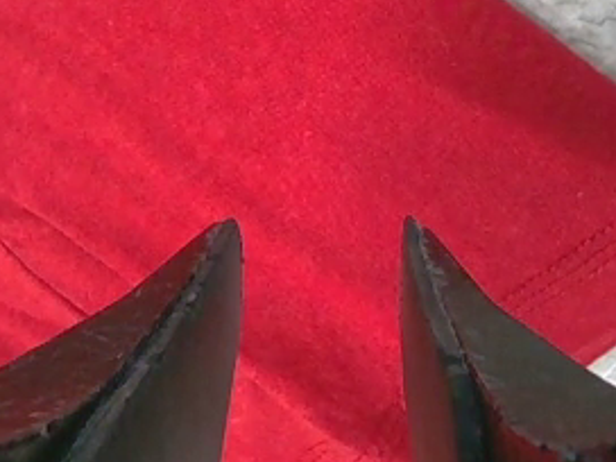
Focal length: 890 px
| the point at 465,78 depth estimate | 19.0 centimeters. |
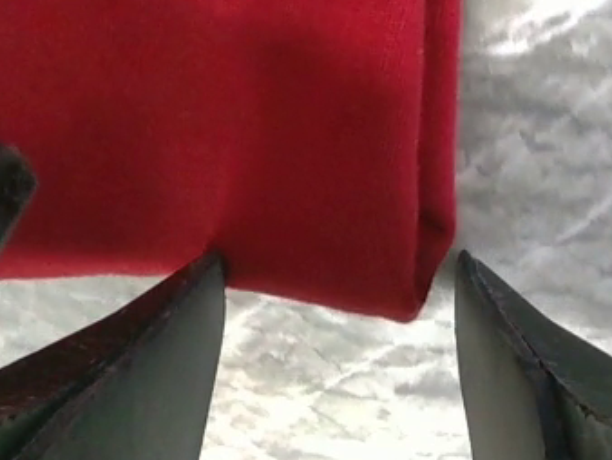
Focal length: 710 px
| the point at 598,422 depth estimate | 6.6 centimeters. |
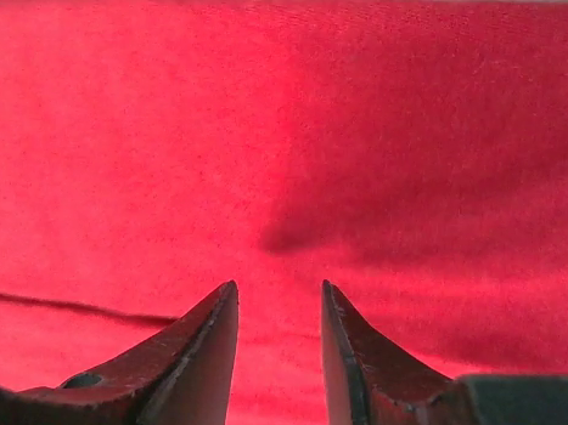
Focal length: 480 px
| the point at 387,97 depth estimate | 12.7 centimeters. |
